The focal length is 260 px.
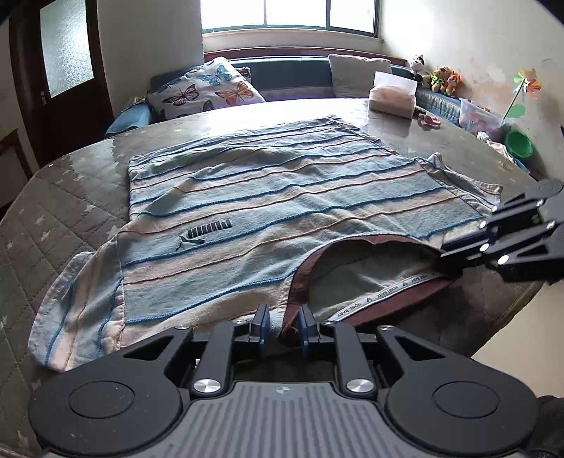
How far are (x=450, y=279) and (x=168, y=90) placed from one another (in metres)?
1.717

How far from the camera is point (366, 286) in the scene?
202mm

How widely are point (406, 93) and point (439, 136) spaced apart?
0.525ft

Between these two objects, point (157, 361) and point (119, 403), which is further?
point (157, 361)

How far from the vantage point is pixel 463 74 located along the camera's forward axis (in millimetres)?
1529

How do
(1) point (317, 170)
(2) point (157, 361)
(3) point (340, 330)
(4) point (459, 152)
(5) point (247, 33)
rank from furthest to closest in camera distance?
(5) point (247, 33) > (4) point (459, 152) > (1) point (317, 170) > (3) point (340, 330) > (2) point (157, 361)

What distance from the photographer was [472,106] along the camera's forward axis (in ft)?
4.583

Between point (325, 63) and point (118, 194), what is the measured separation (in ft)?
6.613

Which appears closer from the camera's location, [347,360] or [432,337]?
[347,360]

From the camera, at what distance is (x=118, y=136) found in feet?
1.731

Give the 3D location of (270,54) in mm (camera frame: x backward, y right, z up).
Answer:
(-1832, -115, 1677)

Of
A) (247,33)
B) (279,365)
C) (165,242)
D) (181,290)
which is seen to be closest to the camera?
(279,365)

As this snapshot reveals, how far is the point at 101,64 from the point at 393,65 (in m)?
2.696

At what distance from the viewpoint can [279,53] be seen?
6.061 ft

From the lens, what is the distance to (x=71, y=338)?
6.37 inches

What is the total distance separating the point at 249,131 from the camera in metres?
0.453

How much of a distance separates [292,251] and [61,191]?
18.06 inches

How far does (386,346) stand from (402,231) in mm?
195

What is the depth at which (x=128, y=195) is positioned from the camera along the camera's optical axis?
31.9 cm

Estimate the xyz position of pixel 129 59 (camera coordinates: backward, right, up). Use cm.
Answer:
(-129.0, -112.6, 137.1)

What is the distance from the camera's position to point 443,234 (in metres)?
0.249

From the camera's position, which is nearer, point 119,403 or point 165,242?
point 119,403

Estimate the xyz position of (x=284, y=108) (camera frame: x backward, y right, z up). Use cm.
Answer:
(-58.2, 0.2, 34.1)
